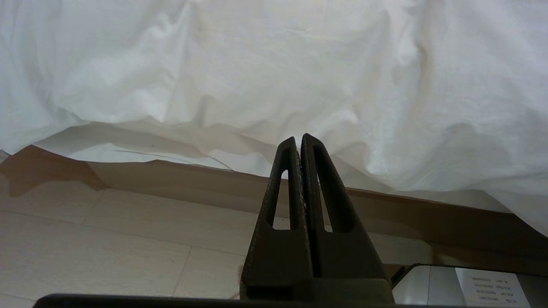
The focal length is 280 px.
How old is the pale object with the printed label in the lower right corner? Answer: Can't tell from the photo
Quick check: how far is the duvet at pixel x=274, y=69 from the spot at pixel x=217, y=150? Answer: Around 22.1 cm
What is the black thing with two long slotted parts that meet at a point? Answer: The gripper's fingers
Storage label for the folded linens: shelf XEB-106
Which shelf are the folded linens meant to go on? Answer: The folded linens should go on shelf XEB-106.
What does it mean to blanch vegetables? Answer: Boil briefly, then cool in ice water
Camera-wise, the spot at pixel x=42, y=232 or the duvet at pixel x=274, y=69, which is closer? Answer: The duvet at pixel x=274, y=69
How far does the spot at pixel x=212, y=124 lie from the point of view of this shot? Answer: Around 38.8 cm
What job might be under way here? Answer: Unclear, maybe handling the white fabric
